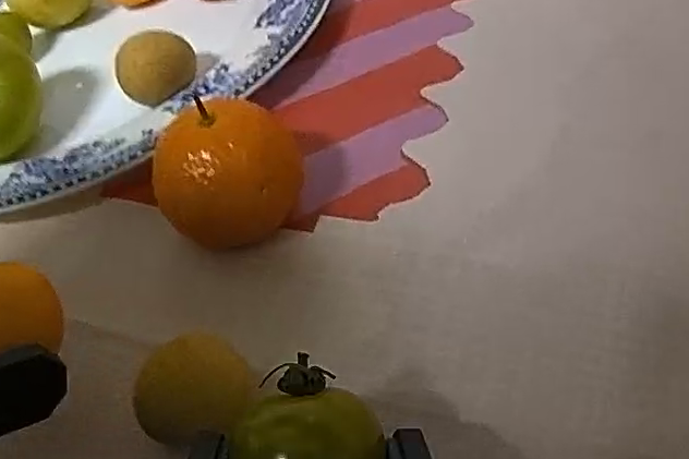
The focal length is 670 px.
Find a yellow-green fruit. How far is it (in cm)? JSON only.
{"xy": [191, 386], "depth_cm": 13.8}
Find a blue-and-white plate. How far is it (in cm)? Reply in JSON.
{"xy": [94, 135], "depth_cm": 22.6}
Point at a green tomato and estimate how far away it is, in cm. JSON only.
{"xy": [306, 450], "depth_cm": 10.6}
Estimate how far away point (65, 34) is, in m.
0.280
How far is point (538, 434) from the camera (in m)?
0.139
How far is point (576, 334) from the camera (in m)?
0.152
